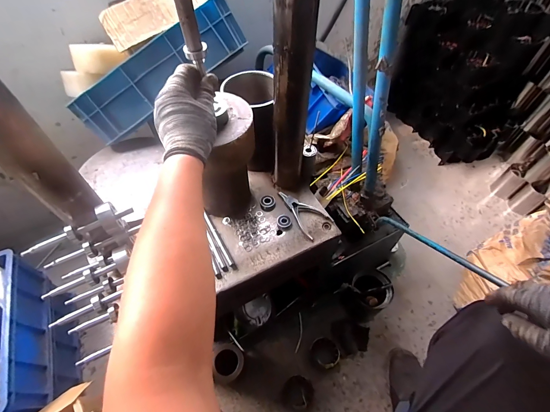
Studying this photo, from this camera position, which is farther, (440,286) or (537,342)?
(440,286)

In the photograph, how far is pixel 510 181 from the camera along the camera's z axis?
113.1 cm

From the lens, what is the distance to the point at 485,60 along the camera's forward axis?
44.61 inches

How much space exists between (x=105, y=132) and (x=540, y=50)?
153.9 cm

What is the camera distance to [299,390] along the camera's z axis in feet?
2.499

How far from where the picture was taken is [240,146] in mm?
465

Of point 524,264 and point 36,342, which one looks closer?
point 36,342

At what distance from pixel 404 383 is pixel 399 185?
2.540 ft

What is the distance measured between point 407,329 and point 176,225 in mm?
869

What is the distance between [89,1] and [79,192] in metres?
0.610

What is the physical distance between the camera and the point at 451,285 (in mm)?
942

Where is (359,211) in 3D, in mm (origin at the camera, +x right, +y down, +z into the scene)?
(222, 14, 731)

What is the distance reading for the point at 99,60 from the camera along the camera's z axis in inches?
27.37

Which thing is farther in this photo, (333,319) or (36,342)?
(333,319)

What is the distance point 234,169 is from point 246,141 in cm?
6.1

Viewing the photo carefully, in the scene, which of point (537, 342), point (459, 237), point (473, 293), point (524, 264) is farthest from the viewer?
point (459, 237)

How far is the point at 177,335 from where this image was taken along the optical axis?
0.237 m

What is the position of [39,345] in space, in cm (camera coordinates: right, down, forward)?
(-58.9, 35.0, 69.9)

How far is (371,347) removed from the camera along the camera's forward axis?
86.2cm

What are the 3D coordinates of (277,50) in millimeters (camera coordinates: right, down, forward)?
(4, -233, 422)

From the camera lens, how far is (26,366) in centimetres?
63.8

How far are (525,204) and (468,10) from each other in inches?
32.13

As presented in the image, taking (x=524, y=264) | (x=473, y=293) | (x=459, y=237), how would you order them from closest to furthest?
(x=524, y=264)
(x=473, y=293)
(x=459, y=237)
